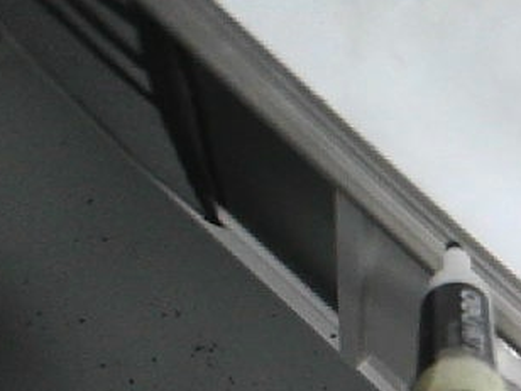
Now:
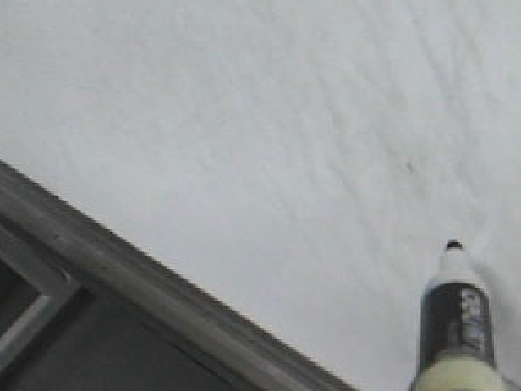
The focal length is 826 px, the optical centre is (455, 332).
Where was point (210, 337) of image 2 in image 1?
[162, 8]
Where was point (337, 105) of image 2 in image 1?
out of view
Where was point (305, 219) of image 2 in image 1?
out of view
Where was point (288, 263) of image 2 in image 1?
out of view
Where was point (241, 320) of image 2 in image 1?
out of view
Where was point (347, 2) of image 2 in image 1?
out of view
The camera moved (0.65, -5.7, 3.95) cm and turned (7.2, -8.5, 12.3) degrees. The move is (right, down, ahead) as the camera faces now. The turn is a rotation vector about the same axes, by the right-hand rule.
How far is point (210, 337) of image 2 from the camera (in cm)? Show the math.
Match in image 1: (162, 8)
Lens distortion: small
Without the rotation = (162, 8) rotated by (-7.2, 8.5, -12.3) degrees = (255, 184)
Shift in y = 184 − 337 = -153 px
Pixels from centre = 184 − 332 = -148 px
Depth = (focal length × move down − pixels from centre × move ahead) ÷ shift = (826 × (-5.7) − (-148) × 3.95) ÷ (-153) = (-4708.2 − (-584.6)) ÷ (-153) = -4123.6 ÷ (-153) = 27.0 cm
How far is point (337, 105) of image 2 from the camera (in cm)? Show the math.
Match in image 1: out of view, so can't triangulate
Depth by eye ≈ 22.1 cm
